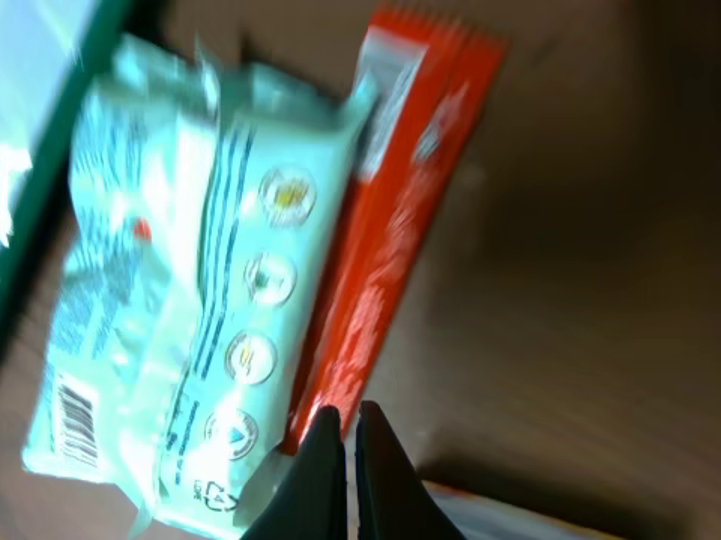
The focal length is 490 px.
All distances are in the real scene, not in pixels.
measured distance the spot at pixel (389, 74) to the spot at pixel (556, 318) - 79 mm
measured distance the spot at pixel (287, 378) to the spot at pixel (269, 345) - 12 mm
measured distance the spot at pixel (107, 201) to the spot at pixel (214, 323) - 45 mm
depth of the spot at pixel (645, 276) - 131 mm
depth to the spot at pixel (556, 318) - 135 mm
